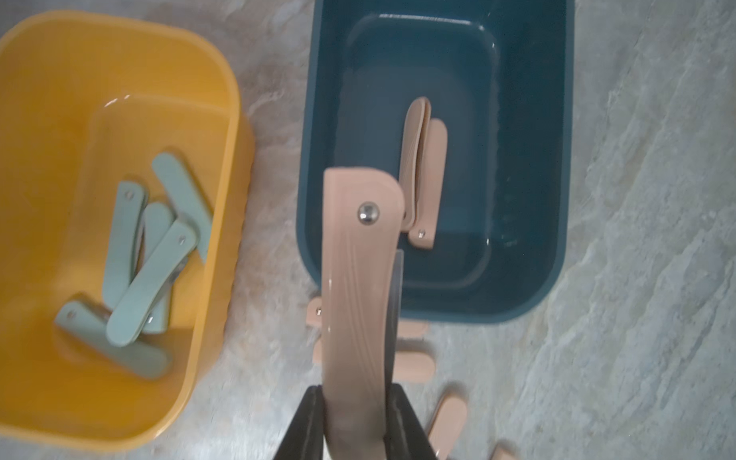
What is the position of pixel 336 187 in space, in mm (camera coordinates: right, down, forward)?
(-8, -9, 65)

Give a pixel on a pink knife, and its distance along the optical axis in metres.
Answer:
(354,280), 0.071 metres

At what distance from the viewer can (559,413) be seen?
0.751 feet

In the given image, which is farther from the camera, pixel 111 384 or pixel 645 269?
pixel 645 269

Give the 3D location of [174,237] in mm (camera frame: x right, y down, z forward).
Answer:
(-155, 6, 205)

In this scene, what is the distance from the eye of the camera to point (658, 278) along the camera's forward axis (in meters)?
0.243

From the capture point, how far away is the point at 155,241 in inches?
8.20

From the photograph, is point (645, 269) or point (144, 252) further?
point (645, 269)

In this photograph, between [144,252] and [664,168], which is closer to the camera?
[144,252]

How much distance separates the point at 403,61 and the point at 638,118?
212 millimetres

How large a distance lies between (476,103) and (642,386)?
0.866 feet

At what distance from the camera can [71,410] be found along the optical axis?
0.537 feet

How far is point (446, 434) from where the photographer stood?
0.219m

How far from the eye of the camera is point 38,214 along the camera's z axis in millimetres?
193

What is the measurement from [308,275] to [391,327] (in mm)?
161

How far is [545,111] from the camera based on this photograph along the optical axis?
0.633ft

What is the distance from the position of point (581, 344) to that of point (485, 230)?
0.123 meters

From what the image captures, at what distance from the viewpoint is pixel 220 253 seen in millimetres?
168
